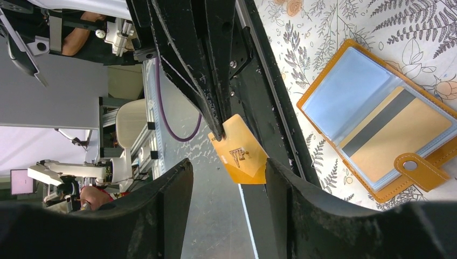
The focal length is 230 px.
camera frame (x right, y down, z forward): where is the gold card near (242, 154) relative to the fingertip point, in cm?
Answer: [1.0, -0.2, 2.9]
